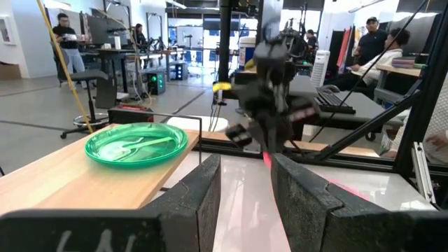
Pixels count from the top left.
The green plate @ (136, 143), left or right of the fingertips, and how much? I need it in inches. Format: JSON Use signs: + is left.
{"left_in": 6.3}
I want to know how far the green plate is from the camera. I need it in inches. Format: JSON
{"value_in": 14.9}
